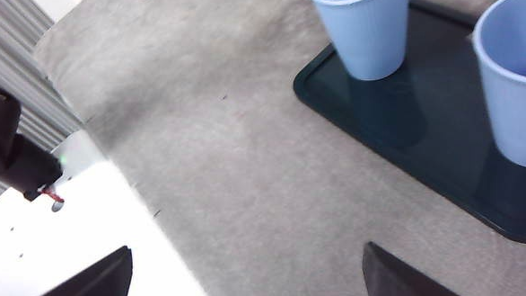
Along the line the hand is pointing, how far ahead of the fingertips does the cups lie, in meters? Return JSON.
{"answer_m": 0.227}
Is it a move to the right to line the TCP up with the cups? Return JSON.
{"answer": true}
wrist cam says up or down from the tool axis for the cups? Return JSON.
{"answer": "up"}
